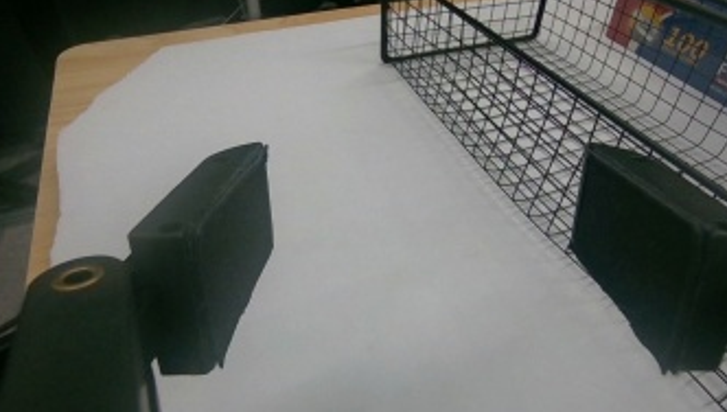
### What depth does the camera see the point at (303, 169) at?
27.2 cm

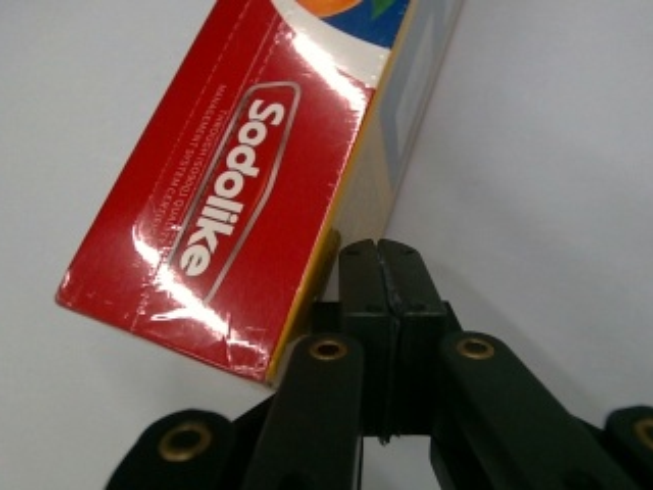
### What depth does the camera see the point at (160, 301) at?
9.6 cm

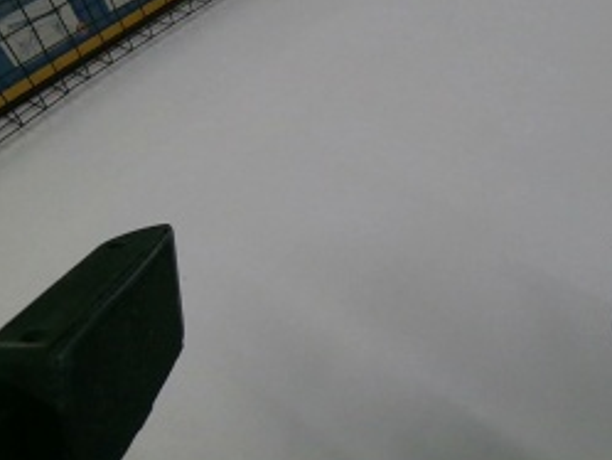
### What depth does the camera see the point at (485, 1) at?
25.2 cm

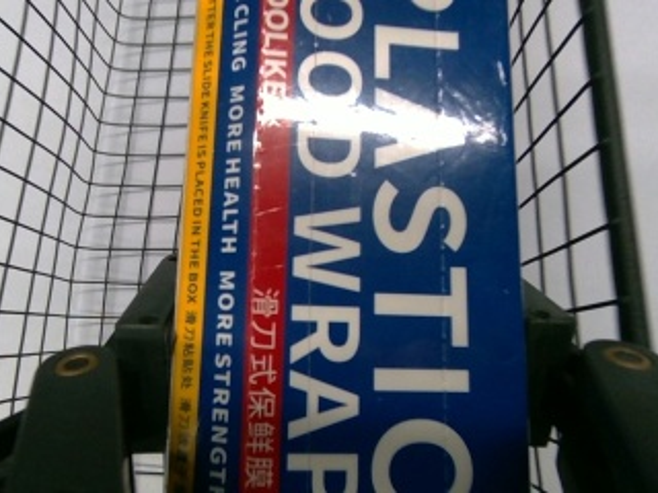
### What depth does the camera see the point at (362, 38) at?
6.6 cm

